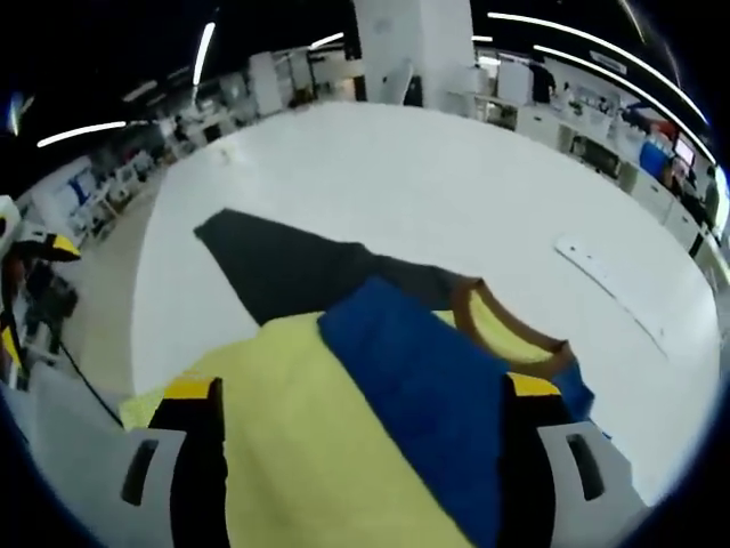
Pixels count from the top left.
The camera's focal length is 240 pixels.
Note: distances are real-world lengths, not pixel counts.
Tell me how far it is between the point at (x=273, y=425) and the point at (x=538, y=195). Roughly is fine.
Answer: 53cm.
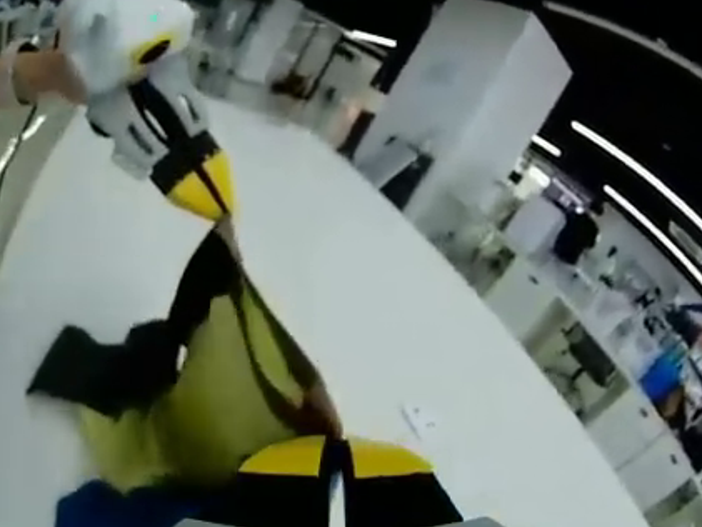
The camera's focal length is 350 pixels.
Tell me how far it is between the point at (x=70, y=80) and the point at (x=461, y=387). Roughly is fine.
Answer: 72cm.
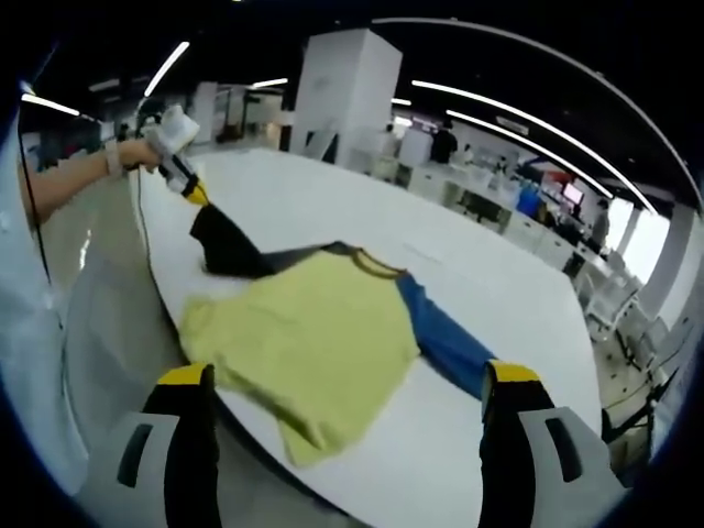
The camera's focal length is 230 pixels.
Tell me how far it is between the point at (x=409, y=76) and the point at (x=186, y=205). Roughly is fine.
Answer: 558cm.
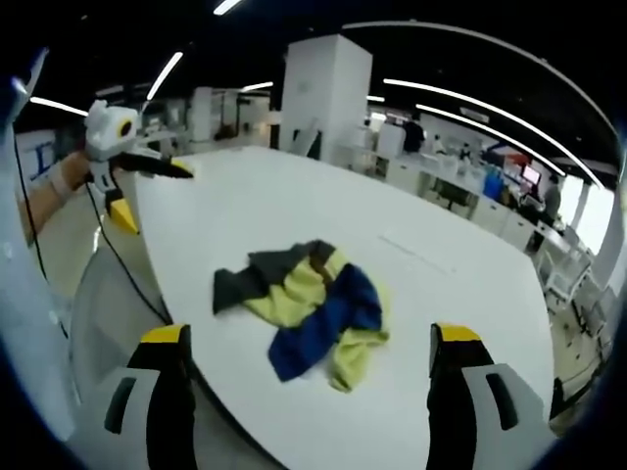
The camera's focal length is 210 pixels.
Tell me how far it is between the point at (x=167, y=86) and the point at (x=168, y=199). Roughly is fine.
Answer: 559cm.
